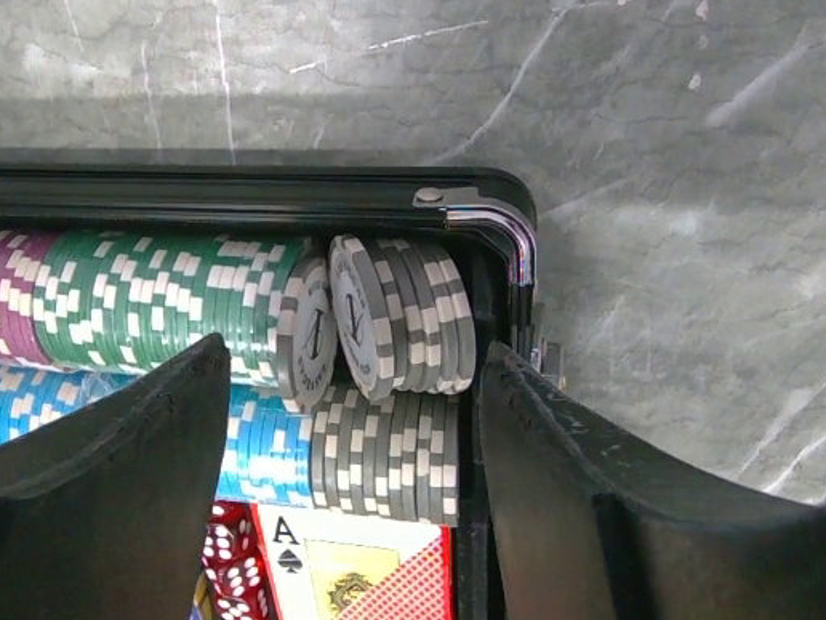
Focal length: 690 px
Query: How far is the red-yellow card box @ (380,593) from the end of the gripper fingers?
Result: Close to 12.4 cm.
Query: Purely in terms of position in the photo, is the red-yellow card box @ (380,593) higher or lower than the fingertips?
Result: In the photo, the red-yellow card box @ (380,593) appears lower than the fingertips.
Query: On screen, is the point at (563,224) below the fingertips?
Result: No.
